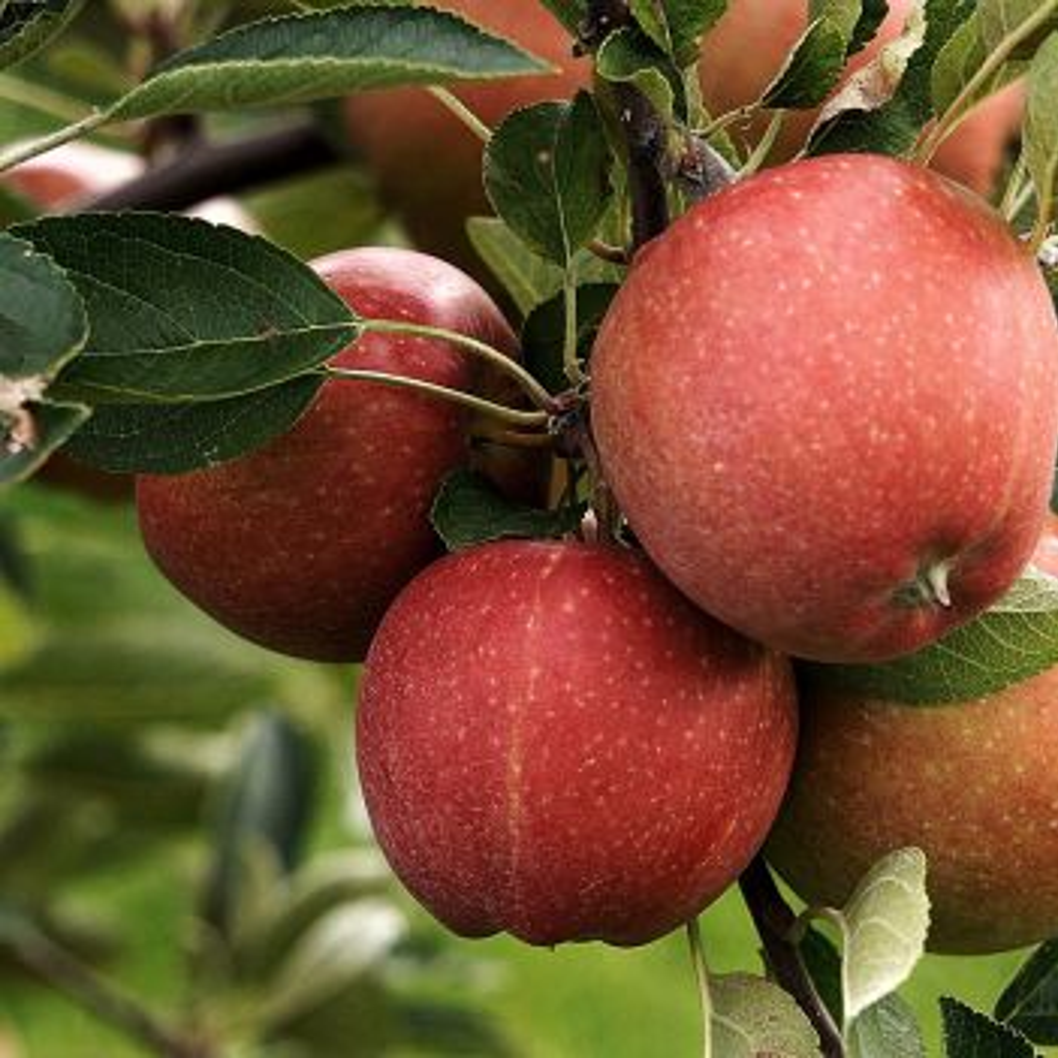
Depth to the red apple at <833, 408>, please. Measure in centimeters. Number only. 57.6
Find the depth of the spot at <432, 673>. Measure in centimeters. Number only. 61.7
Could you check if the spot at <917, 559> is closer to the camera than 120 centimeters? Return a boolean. True
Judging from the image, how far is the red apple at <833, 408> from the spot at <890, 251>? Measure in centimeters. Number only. 2.7
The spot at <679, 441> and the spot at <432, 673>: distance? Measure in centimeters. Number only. 6.5
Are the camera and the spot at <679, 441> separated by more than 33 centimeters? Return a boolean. True
